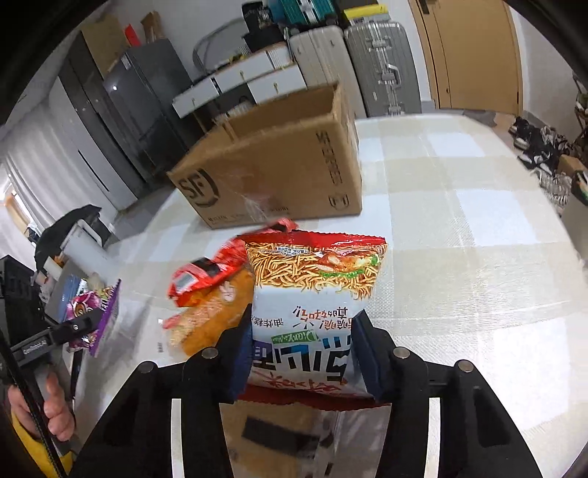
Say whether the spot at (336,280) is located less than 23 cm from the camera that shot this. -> Yep
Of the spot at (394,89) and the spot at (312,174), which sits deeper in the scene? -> The spot at (394,89)
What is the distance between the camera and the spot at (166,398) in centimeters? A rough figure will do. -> About 6 cm
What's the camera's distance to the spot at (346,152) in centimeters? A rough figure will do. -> About 18 cm
